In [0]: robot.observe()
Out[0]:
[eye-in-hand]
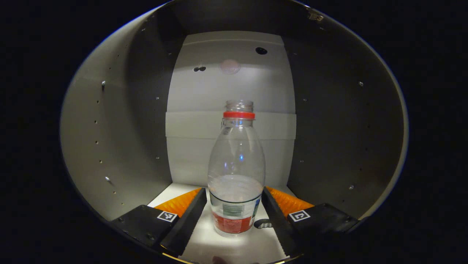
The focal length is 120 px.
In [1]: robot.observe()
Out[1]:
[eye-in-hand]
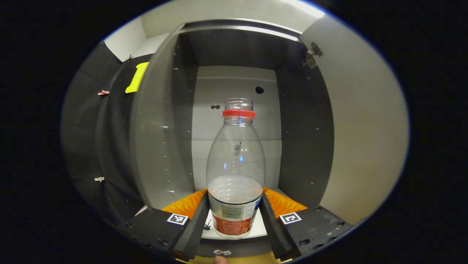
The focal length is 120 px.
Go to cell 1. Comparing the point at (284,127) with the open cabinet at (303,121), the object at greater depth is the point at (284,127).
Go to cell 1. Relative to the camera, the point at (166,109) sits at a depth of 8.7 inches.
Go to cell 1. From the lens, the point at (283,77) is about 15.8 inches away.
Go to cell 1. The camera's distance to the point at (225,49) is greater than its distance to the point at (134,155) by 7.1 inches.
